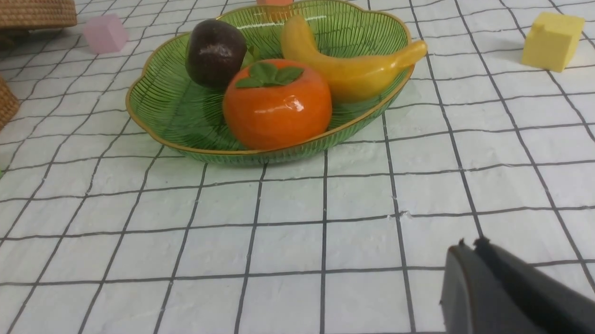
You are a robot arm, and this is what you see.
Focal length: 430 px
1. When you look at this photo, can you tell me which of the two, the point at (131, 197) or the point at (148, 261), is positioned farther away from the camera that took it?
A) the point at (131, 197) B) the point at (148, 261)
A
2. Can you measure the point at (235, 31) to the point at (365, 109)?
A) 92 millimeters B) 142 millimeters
B
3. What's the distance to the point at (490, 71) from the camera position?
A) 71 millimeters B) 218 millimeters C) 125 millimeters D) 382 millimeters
D
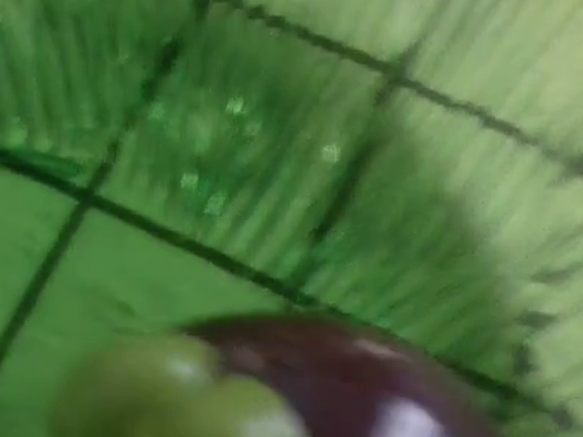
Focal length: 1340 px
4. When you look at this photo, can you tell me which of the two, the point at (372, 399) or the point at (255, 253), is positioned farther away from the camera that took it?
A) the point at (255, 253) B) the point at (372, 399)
A
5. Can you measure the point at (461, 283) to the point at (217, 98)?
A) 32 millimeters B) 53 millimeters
B
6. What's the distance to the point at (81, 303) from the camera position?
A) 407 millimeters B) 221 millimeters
B
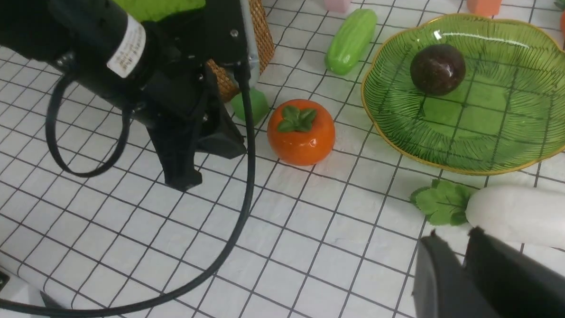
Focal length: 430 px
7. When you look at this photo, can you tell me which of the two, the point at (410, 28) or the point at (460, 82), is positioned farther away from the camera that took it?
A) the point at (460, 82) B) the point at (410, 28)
B
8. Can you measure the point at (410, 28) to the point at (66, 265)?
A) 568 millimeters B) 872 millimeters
A
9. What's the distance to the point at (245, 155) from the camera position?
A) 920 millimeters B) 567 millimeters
B
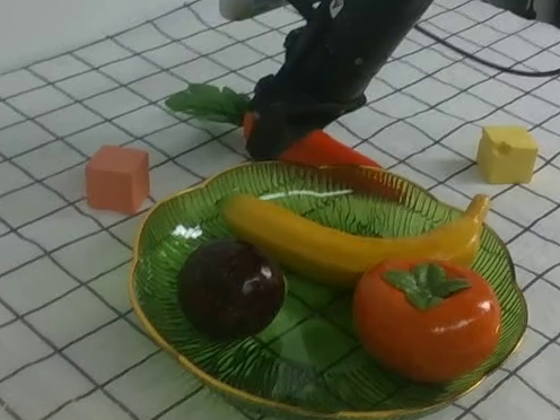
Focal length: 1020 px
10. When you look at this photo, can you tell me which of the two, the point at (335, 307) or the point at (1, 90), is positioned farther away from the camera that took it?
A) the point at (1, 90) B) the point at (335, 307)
A
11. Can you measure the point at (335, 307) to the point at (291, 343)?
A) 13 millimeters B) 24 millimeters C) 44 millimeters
C
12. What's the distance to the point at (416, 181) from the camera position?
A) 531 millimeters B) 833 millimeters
B
